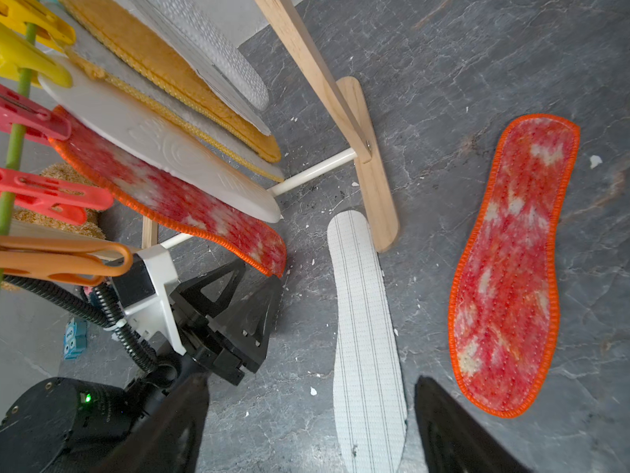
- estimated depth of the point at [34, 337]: 59.2 cm
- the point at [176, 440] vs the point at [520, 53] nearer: The point at [176, 440]
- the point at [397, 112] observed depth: 32.1 cm
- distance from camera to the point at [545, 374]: 20.0 cm
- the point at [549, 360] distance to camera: 20.0 cm
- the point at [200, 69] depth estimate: 25.9 cm
